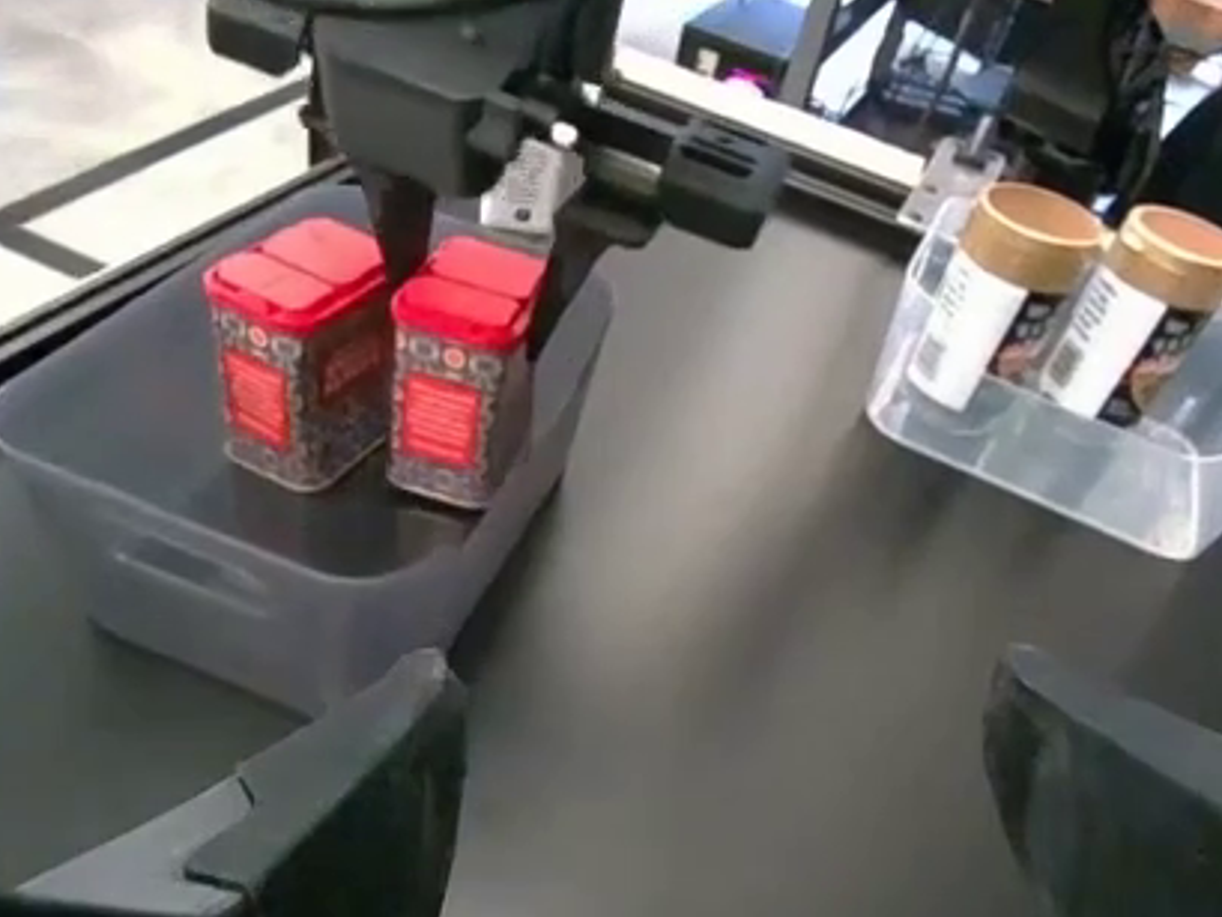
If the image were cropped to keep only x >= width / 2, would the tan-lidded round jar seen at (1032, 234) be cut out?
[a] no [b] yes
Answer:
[a]
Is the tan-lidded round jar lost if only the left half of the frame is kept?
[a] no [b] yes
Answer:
[b]
